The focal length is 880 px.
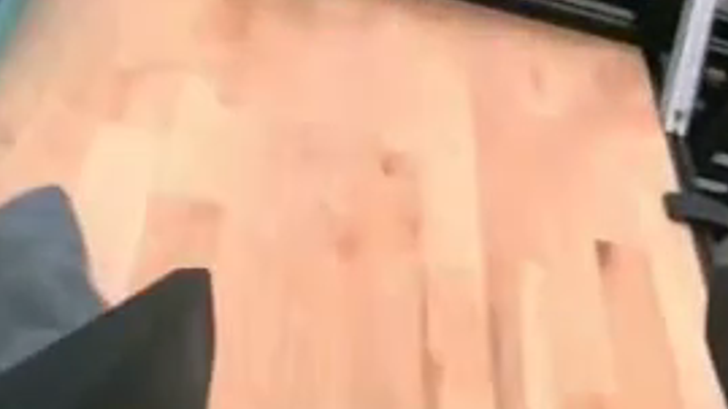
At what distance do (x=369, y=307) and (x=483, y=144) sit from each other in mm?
193

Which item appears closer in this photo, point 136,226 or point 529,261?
point 136,226

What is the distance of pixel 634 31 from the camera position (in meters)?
0.843

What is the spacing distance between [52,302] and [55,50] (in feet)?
0.808

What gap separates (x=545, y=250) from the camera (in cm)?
65.6

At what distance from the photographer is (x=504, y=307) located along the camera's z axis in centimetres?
61.3

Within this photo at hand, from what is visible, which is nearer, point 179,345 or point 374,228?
point 179,345

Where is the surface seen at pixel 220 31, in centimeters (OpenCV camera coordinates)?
(-11.4, -13.9, 69.2)

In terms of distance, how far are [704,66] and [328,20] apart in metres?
0.386

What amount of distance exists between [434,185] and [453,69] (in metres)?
0.137

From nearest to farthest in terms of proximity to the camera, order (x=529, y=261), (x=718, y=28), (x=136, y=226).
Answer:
(x=136, y=226) → (x=529, y=261) → (x=718, y=28)

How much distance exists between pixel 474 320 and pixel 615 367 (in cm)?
10.5

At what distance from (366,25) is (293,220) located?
22.4 centimetres

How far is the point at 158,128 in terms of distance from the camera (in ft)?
2.021

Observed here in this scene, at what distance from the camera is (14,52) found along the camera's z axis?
617 millimetres

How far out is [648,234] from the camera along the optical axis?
0.698 m

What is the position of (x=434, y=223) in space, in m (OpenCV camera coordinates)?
(0.051, 0.013, 0.640)

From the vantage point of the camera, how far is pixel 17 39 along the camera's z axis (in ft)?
2.049

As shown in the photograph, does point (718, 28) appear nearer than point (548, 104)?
No

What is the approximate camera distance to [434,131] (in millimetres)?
697

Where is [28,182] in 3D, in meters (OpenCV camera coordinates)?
(-0.214, -0.014, 0.559)

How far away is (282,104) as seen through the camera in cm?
66.5

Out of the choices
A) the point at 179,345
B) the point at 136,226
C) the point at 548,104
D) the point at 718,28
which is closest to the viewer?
the point at 179,345
